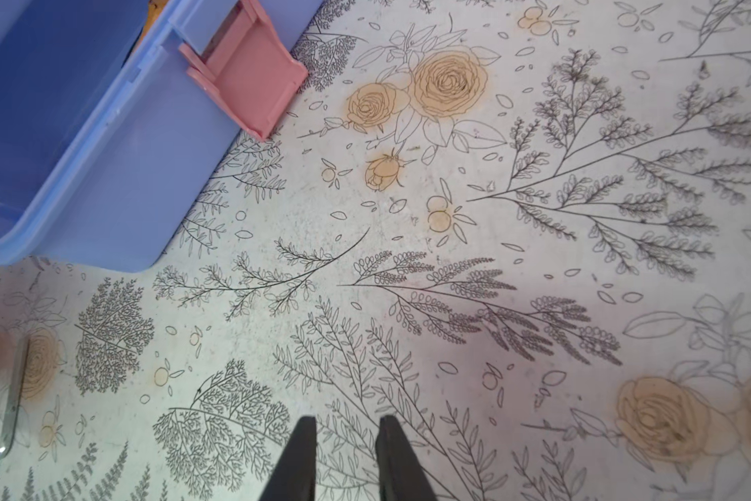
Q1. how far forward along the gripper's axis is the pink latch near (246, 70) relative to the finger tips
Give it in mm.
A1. ~136 mm.

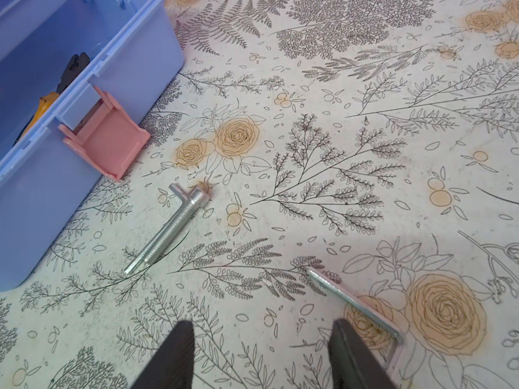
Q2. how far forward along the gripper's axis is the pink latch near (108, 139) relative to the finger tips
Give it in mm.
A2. ~170 mm.

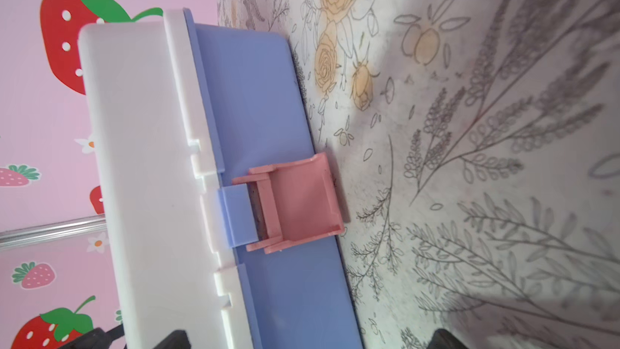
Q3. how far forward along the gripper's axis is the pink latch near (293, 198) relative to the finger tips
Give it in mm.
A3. ~79 mm.

